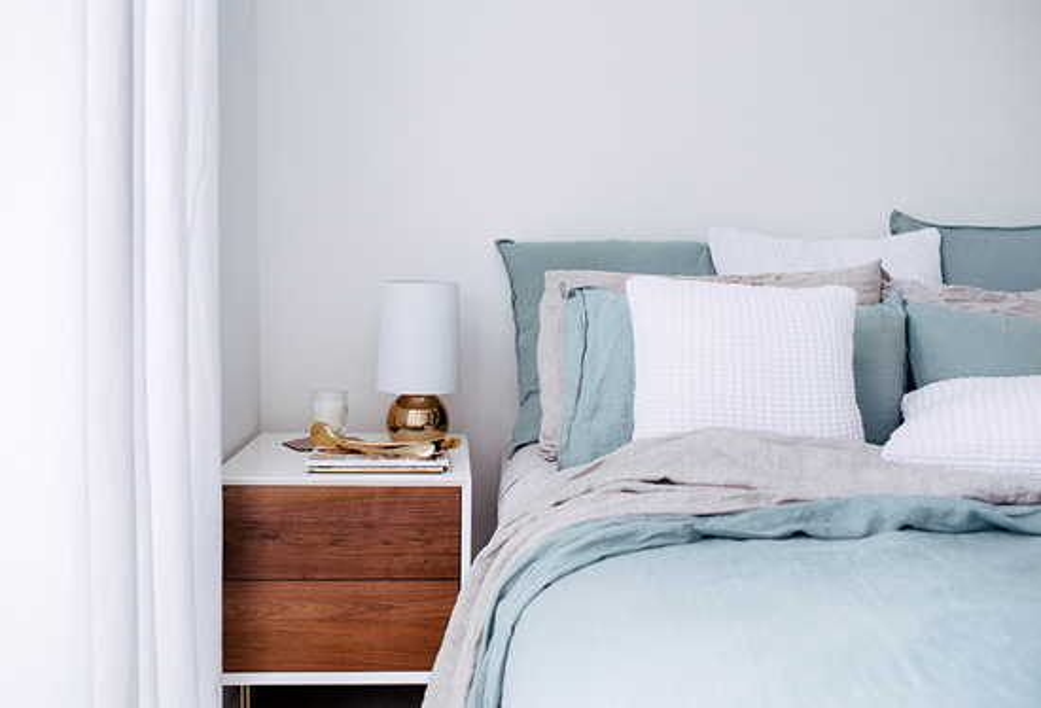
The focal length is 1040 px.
Between the white pillow @ (x=742, y=358) and the mint green pillow @ (x=616, y=371), the bigger item is the mint green pillow.
From the image, the width of the table lamp @ (x=419, y=354) is estimated at 0.6 ft.
The true width of the nightstand @ (x=337, y=568) is 1.6 ft.
Judging by eye, the mint green pillow @ (x=616, y=371) is 6.7 ft from the camera.
